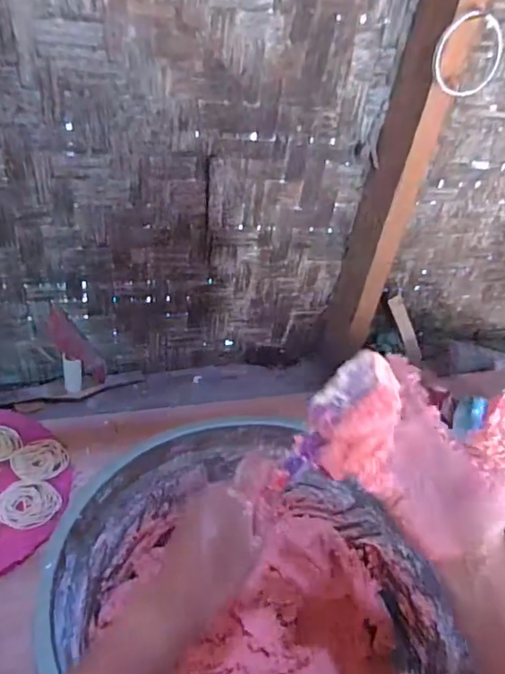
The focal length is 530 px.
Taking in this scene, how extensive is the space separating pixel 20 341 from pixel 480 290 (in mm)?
952

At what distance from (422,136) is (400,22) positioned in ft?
0.513

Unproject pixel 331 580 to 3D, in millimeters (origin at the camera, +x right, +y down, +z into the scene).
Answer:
(93, 285, 597)

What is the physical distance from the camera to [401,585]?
1.944 ft

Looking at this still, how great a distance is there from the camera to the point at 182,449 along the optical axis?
61.5 cm

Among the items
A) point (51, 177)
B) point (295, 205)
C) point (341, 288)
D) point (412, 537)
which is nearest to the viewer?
point (412, 537)

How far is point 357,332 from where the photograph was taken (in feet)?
3.385

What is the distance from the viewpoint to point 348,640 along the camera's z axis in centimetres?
55.2

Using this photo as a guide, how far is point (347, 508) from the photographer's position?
2.119ft

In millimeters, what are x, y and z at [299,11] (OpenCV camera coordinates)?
(61, -432, 780)

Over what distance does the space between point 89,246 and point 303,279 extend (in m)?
0.405

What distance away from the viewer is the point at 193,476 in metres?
0.630

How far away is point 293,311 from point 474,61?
49.1cm

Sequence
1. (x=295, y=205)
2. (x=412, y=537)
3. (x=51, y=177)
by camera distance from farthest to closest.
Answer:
1. (x=295, y=205)
2. (x=51, y=177)
3. (x=412, y=537)

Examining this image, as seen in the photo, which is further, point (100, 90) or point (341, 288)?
point (341, 288)

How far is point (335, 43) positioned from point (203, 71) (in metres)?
0.192

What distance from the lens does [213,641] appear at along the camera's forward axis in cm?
48.4

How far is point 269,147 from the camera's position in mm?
890

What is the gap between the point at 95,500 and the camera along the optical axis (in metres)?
0.524

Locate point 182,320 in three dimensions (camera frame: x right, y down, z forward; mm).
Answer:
(-137, -29, 1032)

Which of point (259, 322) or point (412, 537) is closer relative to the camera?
point (412, 537)

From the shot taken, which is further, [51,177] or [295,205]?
[295,205]

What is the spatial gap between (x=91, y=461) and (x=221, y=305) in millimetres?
410
